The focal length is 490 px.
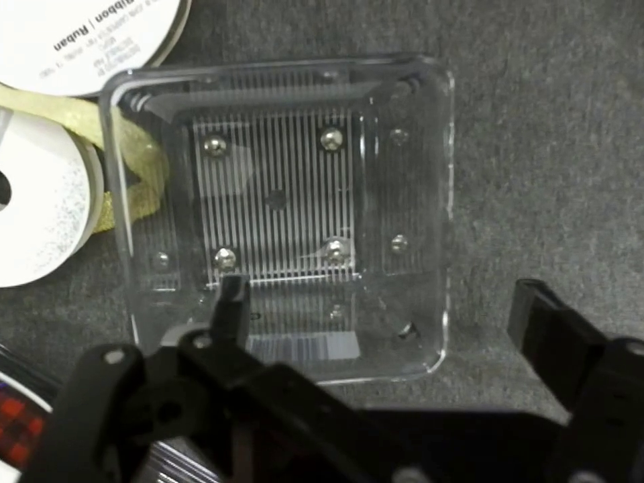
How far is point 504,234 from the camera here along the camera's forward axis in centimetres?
23.6

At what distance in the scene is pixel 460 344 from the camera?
24.7cm

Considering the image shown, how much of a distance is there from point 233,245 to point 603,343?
0.142 meters

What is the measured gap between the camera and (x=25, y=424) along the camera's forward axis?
184 millimetres

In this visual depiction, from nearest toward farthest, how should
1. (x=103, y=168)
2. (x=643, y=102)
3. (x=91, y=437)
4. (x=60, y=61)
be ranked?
(x=91, y=437), (x=60, y=61), (x=103, y=168), (x=643, y=102)

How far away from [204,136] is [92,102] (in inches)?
1.69

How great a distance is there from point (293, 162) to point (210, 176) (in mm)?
35

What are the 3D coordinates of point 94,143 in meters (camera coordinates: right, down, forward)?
(-0.085, -0.037, 0.180)

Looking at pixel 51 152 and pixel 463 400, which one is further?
pixel 463 400

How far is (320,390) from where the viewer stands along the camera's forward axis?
91 millimetres

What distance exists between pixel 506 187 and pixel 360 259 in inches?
2.95

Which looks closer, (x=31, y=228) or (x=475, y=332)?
(x=31, y=228)

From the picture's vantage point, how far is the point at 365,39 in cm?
20.9

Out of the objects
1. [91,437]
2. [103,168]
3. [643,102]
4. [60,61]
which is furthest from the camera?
[643,102]

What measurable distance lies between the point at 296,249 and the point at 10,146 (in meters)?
0.123

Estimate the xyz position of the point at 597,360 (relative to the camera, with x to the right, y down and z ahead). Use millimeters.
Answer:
(65, 28, 120)

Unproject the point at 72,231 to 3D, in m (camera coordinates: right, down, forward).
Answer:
(-0.104, -0.004, 0.200)

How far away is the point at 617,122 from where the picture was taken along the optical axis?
0.753 ft

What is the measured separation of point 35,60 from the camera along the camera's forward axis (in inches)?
7.10

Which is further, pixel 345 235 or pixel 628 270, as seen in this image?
pixel 628 270

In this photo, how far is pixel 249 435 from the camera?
0.310ft

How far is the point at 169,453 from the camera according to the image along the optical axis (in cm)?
24.8

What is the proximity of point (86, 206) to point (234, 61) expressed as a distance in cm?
8.7
